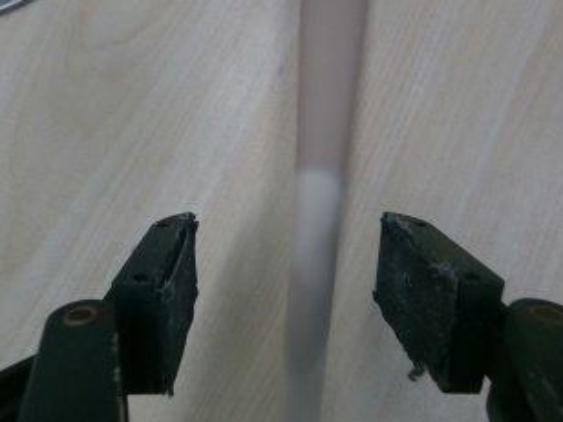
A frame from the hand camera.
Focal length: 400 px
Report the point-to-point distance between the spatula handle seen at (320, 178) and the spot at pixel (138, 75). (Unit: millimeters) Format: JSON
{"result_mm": 78}
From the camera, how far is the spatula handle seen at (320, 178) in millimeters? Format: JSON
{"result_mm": 142}
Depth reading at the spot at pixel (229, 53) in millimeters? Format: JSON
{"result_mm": 148}
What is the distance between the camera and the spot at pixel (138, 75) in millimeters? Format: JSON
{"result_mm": 146}
